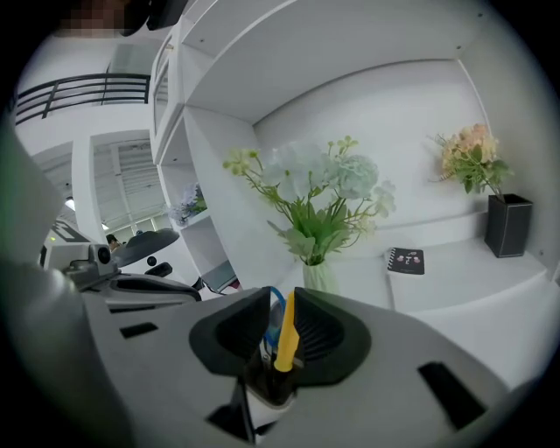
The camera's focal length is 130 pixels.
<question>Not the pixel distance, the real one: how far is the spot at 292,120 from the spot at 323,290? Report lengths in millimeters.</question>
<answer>~435 mm</answer>
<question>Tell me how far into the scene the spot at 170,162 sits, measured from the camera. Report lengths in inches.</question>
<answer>~14.0 in</answer>
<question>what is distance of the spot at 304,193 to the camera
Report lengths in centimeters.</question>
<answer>~10.9 cm</answer>
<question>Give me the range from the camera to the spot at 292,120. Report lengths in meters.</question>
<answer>~0.333 m</answer>
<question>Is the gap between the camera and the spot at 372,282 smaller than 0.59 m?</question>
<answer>Yes</answer>
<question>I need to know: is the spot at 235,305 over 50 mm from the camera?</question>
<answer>Yes</answer>
